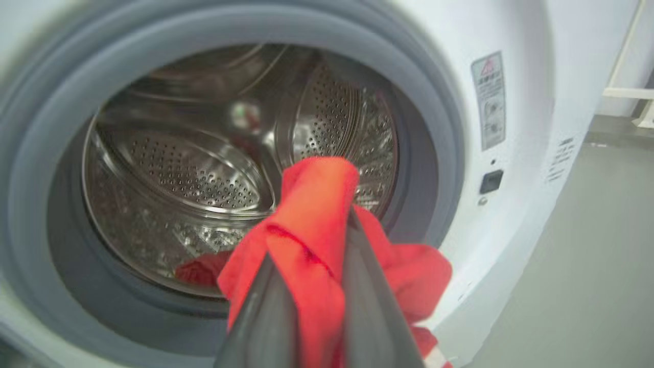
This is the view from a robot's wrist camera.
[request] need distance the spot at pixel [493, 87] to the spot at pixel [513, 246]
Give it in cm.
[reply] Close to 20.0 cm.
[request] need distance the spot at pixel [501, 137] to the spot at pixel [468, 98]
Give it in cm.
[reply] Close to 5.3 cm.
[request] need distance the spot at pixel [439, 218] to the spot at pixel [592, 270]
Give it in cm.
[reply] Close to 76.9 cm.
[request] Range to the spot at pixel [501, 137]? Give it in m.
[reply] I'd estimate 0.200 m.
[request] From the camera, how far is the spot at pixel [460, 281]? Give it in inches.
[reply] The depth is 11.8 in.
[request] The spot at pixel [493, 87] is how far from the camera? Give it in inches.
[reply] 6.8 in, roughly.
